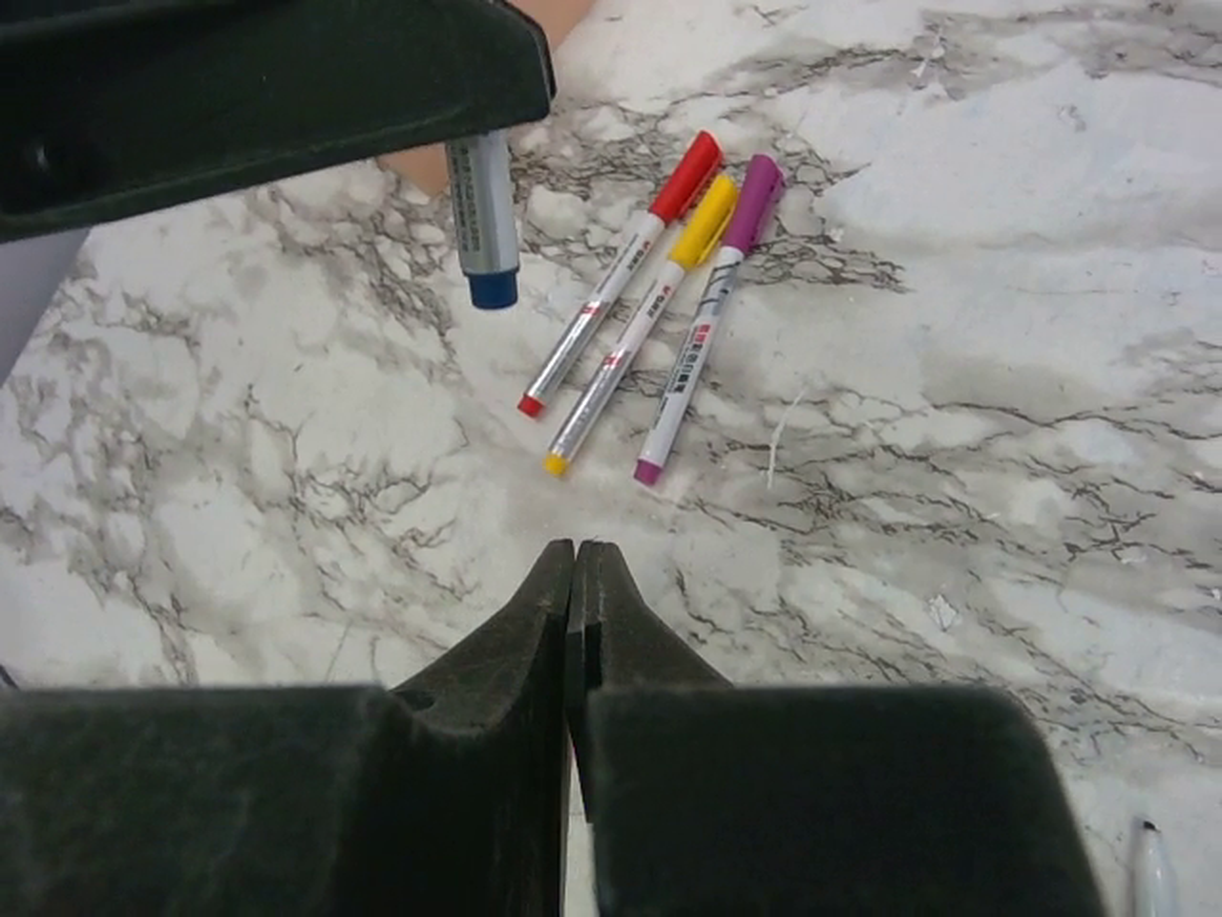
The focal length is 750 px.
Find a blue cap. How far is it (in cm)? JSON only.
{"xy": [493, 291], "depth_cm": 13.5}
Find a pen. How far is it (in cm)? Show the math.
Position in the image: (711, 218)
Edge pixels: (553, 472), (732, 183)
Size in the image = √((732 - 553)² + (472 - 183)²) = 340 px
Actual size ≈ 13.9 cm
Depth = focal length × actual size / size in the image = 750 × 13.9 / 340 = 30.7 cm
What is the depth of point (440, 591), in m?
0.324
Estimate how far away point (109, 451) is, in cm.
45.4
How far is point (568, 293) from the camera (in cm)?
33.8
